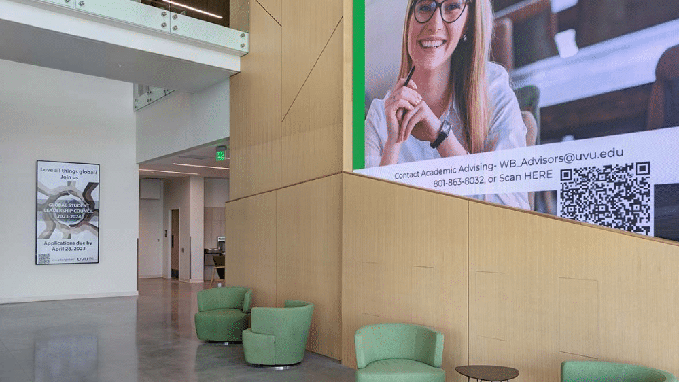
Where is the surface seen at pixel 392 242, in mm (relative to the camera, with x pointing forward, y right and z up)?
(6655, 613, -604)

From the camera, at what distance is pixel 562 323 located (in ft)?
15.9

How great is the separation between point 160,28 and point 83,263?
24.5 feet

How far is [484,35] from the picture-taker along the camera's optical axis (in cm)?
573

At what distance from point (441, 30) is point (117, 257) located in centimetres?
1134

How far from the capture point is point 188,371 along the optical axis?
690 centimetres

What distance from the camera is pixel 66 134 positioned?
14091 mm

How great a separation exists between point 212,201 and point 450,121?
47.3ft

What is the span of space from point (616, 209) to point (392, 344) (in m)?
2.51

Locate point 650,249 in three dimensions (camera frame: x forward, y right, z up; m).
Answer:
(4.30, 2.32, -0.44)

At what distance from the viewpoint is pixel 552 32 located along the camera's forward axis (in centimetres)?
513

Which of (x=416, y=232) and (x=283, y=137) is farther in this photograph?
(x=283, y=137)

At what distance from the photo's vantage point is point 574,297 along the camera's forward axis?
477cm

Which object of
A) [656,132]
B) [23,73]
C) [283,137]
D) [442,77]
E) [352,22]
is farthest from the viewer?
[23,73]

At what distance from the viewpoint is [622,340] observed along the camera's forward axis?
4422 millimetres

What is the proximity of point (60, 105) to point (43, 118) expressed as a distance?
1.69ft

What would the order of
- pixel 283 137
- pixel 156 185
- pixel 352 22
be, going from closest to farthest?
1. pixel 352 22
2. pixel 283 137
3. pixel 156 185

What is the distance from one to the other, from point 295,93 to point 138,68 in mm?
3393

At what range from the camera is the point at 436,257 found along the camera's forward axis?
20.0ft

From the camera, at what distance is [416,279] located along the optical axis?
6.32 meters

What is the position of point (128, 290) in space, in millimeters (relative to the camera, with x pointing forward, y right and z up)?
(14724, -5434, -2564)

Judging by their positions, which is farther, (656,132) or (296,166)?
(296,166)

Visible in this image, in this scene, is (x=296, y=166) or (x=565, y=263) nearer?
(x=565, y=263)
